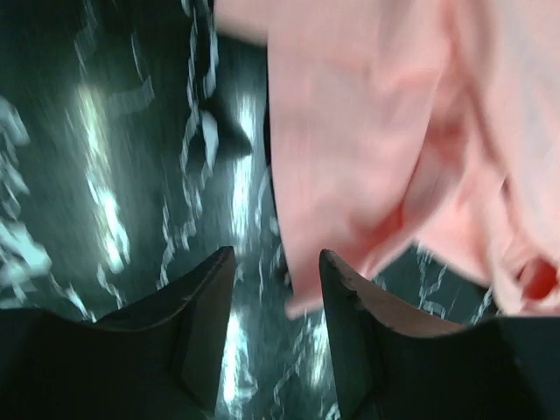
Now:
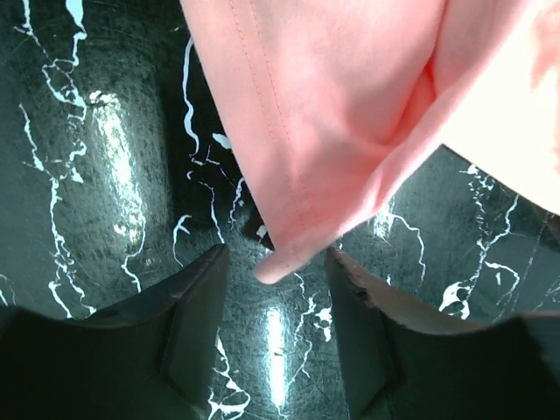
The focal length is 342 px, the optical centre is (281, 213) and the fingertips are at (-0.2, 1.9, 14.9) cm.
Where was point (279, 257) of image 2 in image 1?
[302, 302]
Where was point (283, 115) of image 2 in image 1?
[314, 216]
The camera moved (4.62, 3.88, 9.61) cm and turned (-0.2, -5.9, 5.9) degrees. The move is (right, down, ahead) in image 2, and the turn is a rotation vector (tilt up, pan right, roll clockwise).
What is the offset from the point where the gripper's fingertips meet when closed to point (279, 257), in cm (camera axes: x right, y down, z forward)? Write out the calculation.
In image 1: (302, 302)
Lens distortion: small
Corrected for the turn = (302, 302) rotated by (0.2, 5.9, -5.9) degrees = (347, 297)
Parallax in x = 347 - 279 = 68 px
Pixels from centre = 347 - 281 = 66 px
Depth = (focal length × move right - pixels from centre × move ahead) / parallax = (342 × 4.62 - 66 × 9.61) / 68 = (1580.04 - 634.26) / 68 = 945.78 / 68 = 13.9 cm
Right of the camera = (x - centre x) × depth / focal length = (279 - 281) × 13.9 / 342 = -0.1 cm
Down from the camera = (y - centre y) × depth / focal length = (257 - 213) × 13.9 / 342 = 1.8 cm
From the fingertips = (right, down, depth) - fingertips = (-0.1, 1.8, 13.9) - (-0.2, 1.9, 14.9) = (0.1, -0.1, -1.0) cm
Would the fingertips close on that exact spot? yes
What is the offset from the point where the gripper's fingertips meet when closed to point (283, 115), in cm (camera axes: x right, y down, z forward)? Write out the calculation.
In image 1: (314, 216)
Lens distortion: small
Corrected for the turn = (314, 216) rotated by (0.2, 5.9, -5.9) degrees = (350, 210)
Parallax in y = 210 - 115 = 95 px
Pixels from centre = 210 - 213 = -3 px
Depth = (focal length × move down - pixels from centre × move ahead) / parallax = (342 × 3.88 - (-3) × 9.61) / 95 = (1326.96 - (-28.83)) / 95 = 1355.79 / 95 = 14.3 cm
Right of the camera = (x - centre x) × depth / focal length = (283 - 281) × 14.3 / 342 = 0.1 cm
Down from the camera = (y - centre y) × depth / focal length = (115 - 213) × 14.3 / 342 = -4.1 cm
From the fingertips = (right, down, depth) - fingertips = (0.1, -4.1, 14.3) - (-0.2, 1.9, 14.9) = (0.3, -6.0, -0.6) cm
Would the fingertips close on that exact spot? no
